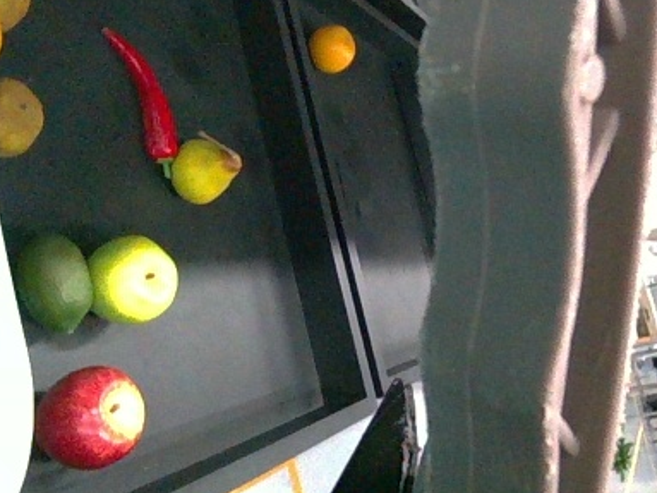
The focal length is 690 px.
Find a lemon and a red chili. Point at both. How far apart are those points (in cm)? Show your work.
Lemon: at (206, 167), depth ≈ 74.5 cm
Red chili: at (162, 133), depth ≈ 73.5 cm
Gap in the image plane ≈ 5.8 cm
Depth gap = 74.5 - 73.5 = 1.0 cm
Straight-line distance = √(gap in the image plane² + depth gap²) = √(5.8² + 1.0²) = 5.9 cm
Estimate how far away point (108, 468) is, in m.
0.585
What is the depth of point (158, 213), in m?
0.728
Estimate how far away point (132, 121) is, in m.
0.729
